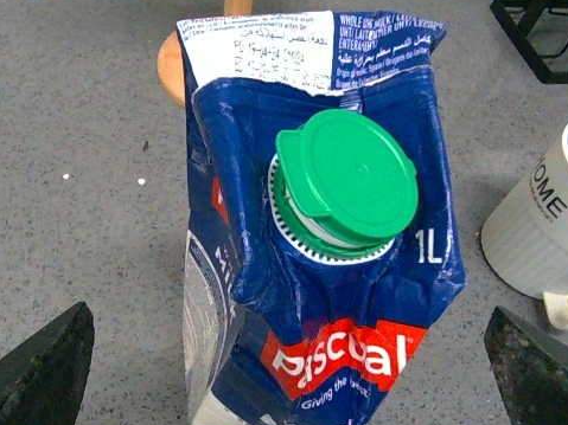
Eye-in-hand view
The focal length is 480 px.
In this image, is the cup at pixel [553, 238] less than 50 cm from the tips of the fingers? Yes.
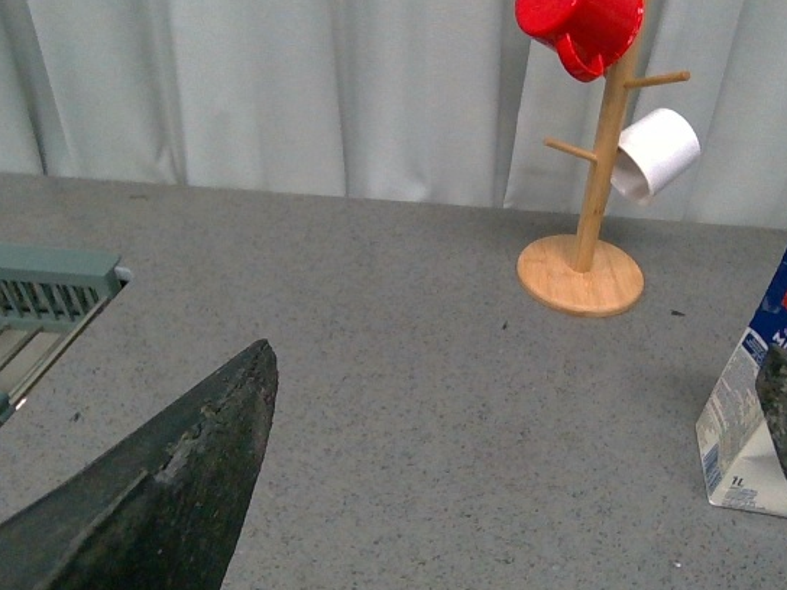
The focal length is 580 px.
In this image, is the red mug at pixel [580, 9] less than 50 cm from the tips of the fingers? Yes.
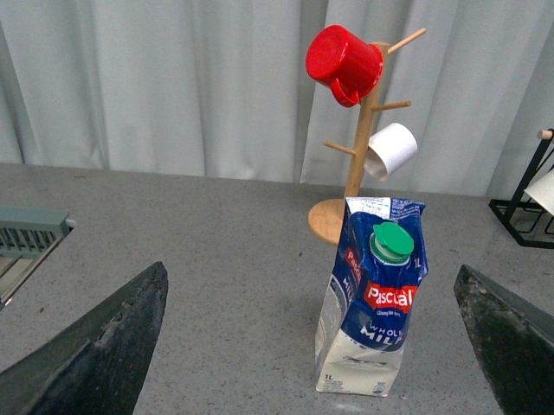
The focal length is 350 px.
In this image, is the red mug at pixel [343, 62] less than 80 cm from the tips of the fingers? Yes.
